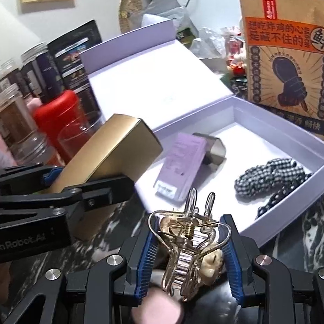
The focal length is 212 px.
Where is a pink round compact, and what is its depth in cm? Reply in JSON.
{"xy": [159, 313], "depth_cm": 16.1}
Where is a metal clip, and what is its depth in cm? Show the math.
Location: (211, 148)
Edge pixels: (207, 134), (217, 166)
Size in the image = √((217 - 207)² + (166 - 134)²) = 34 px
True size ≈ 5.0 cm
Distance from the camera = focal length · true size / size in the image = 212 · 5.0 / 34 = 31.2 cm
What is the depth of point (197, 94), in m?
0.364
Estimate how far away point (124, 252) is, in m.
0.086
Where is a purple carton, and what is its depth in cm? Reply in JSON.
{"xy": [183, 159], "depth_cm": 28.7}
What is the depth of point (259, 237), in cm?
19.7
